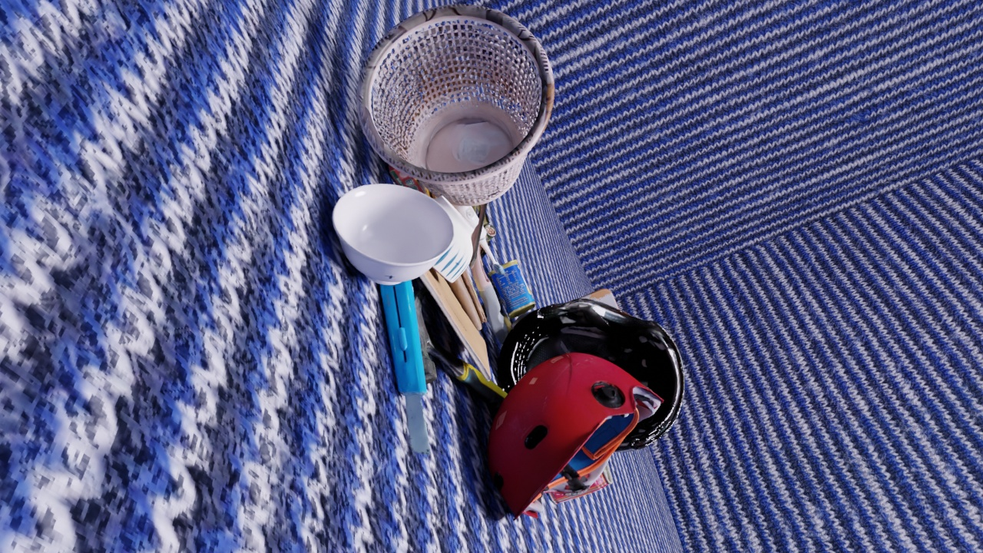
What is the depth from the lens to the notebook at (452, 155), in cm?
108.0
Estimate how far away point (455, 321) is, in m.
0.852
